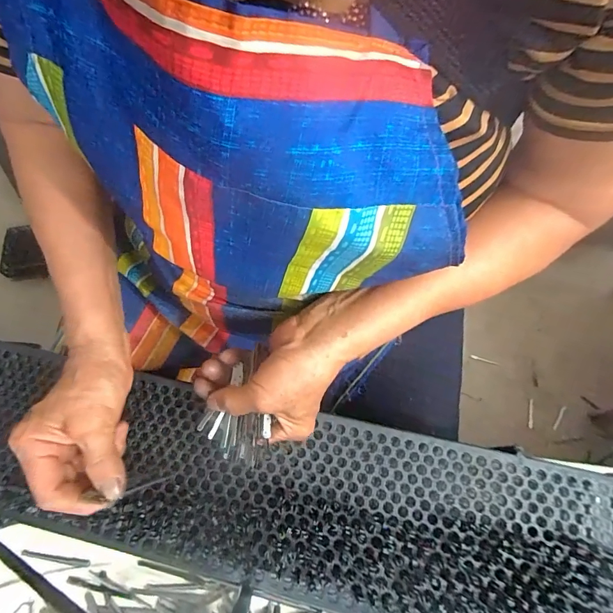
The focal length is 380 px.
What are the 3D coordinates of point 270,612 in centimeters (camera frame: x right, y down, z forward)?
(-3.5, 27.2, 34.3)

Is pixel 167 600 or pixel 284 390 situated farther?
pixel 167 600

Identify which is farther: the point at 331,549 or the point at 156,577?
the point at 156,577

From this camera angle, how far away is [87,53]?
0.159 m

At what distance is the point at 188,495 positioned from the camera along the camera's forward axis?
0.320 metres

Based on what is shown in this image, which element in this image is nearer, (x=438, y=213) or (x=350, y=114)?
(x=350, y=114)

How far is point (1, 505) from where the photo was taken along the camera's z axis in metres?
0.299

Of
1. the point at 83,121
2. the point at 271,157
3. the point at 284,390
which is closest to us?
the point at 271,157

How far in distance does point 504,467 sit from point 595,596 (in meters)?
0.095

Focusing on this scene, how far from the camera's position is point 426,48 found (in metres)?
0.171

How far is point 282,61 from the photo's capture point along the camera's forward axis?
0.450ft

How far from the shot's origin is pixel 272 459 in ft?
1.102

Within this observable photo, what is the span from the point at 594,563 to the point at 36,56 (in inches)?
19.30

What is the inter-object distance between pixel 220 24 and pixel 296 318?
0.204 m

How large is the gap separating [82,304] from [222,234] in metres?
0.143

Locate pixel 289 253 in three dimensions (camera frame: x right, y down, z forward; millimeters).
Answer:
(-12, -32, 226)

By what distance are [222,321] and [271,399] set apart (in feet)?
0.465

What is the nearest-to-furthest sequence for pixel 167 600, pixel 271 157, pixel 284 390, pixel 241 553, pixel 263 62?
1. pixel 263 62
2. pixel 271 157
3. pixel 284 390
4. pixel 241 553
5. pixel 167 600

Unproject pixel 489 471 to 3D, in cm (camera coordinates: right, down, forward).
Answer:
(14.9, 13.7, 34.3)

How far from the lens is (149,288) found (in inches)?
16.00

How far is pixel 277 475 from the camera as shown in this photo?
33.2 centimetres

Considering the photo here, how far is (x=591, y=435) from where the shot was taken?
3.077ft

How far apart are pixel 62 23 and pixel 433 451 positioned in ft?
1.242
